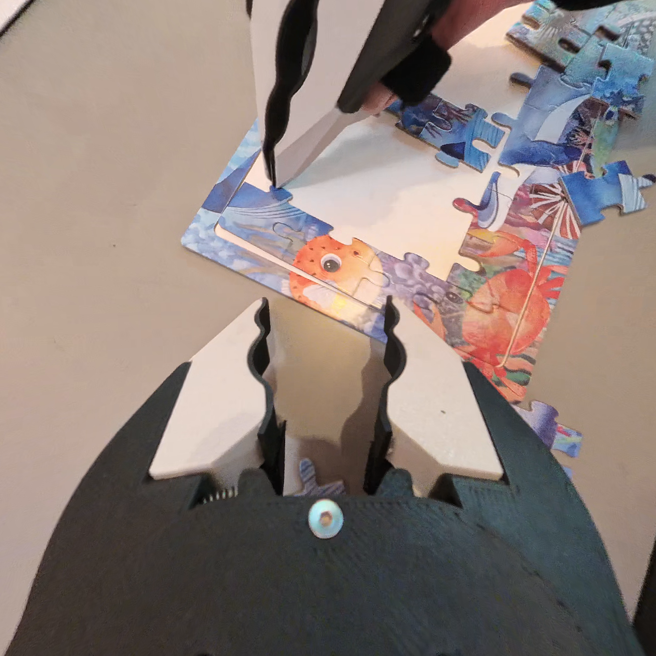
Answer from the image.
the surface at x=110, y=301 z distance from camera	160 millimeters
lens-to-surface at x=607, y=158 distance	179 millimeters
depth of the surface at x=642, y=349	159 millimeters
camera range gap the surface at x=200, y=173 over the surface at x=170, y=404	99 millimeters
